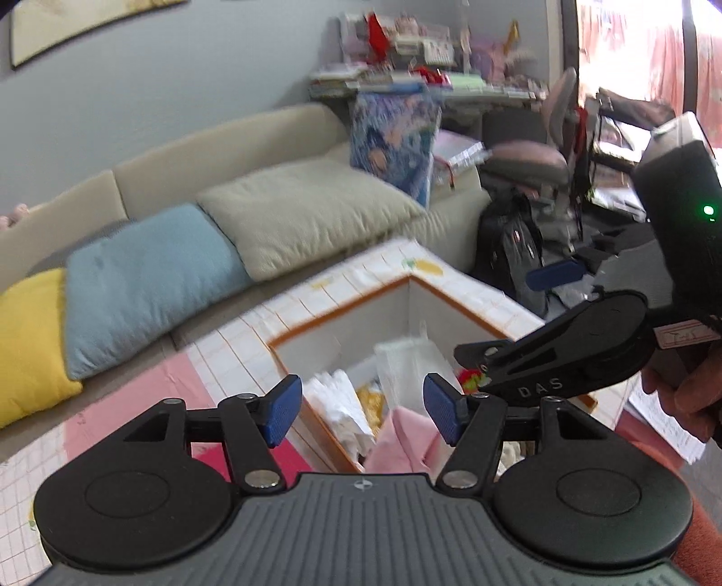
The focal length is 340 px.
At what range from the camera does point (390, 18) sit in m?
1.341

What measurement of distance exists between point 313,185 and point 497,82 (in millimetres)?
1609

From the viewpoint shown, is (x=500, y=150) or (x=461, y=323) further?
(x=500, y=150)

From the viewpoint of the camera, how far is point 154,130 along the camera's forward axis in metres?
1.020

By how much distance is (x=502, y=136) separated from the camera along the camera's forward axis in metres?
1.828

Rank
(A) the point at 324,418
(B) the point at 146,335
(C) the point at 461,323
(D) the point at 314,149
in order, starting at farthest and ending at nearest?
(D) the point at 314,149 > (B) the point at 146,335 > (C) the point at 461,323 > (A) the point at 324,418

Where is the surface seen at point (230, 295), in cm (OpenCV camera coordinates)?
(-25.9, -1.3, 62.3)

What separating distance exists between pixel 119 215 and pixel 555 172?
1.765m

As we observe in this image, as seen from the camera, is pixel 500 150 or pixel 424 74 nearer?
pixel 424 74

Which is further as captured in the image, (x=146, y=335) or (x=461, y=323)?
(x=146, y=335)

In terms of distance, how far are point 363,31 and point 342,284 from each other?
148.8cm

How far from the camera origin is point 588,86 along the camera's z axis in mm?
1362

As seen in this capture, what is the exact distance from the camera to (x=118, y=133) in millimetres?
923

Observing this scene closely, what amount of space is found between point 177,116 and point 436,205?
3.534 ft

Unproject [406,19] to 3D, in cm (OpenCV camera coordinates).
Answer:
(22.8, -146.1, 127.4)

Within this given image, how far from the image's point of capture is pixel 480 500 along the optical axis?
0.053 m

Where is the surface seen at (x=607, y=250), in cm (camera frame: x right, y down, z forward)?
(15.7, -3.3, 17.3)

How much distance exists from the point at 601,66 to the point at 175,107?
7.507 ft

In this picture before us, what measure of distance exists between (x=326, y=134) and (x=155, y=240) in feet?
3.192

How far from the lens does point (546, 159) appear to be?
4.141ft

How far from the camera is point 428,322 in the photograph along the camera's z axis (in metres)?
0.459

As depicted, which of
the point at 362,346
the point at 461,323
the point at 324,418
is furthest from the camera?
the point at 362,346

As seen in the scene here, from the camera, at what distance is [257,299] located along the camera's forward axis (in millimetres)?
643
